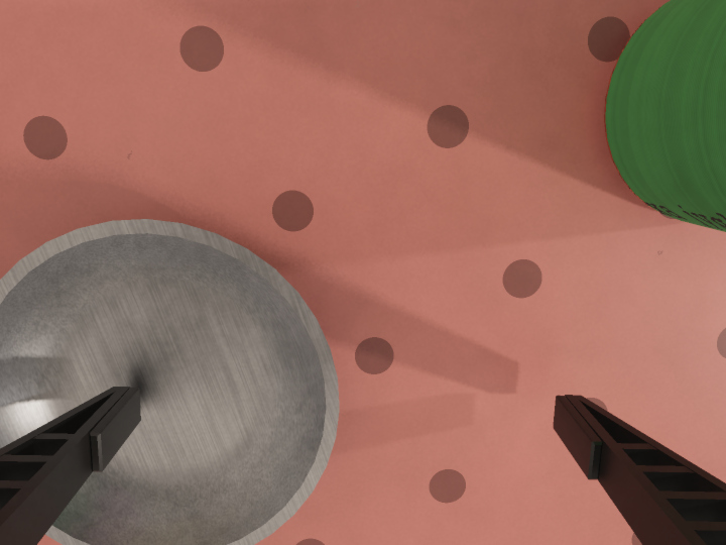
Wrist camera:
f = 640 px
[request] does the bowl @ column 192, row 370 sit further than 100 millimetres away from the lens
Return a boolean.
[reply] True
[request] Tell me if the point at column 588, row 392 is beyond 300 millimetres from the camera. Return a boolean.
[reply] False
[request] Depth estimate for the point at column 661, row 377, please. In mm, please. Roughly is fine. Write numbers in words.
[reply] One hundred sixty-two millimetres
